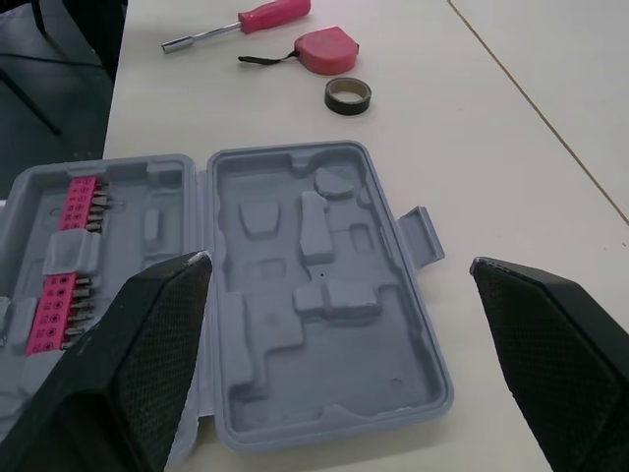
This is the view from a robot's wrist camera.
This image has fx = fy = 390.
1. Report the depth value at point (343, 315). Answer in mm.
228 millimetres
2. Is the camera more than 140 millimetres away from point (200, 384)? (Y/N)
Y
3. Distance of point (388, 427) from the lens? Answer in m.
0.187 metres
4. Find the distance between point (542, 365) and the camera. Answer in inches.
2.8 inches
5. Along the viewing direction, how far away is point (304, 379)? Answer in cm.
21.1 centimetres
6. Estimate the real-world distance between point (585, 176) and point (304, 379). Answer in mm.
295 millimetres
